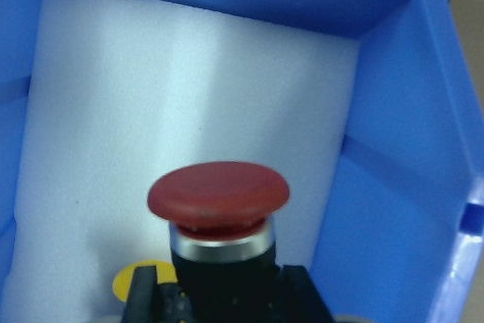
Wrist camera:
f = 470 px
Input: Where along the depth axis is the red button, counting from the camera (m)? Round it.
Output: about 0.13 m
Input: Please estimate the real-world length of the red button, taking its longest visible dimension. I need it in m. Round it.
Output: about 0.04 m
